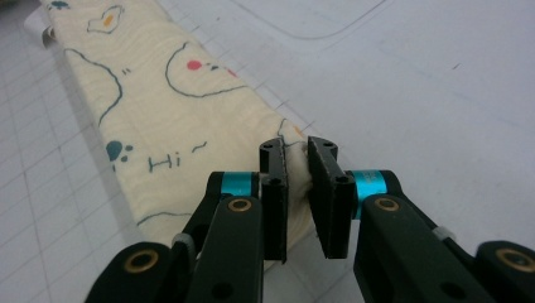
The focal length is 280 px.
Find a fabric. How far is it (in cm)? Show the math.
Pixel: (184, 123)
Edge pixels: (106, 149), (248, 87)
Span in the image = sqrt((248 - 106)^2 + (149 - 87)^2) = 155 px
True span ≈ 7.3 cm
Depth = focal length * true span / span in the image = 280 * 7.3 / 155 = 13.2 cm
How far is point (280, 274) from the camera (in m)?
0.105
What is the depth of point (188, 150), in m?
0.114
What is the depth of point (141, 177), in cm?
11.4
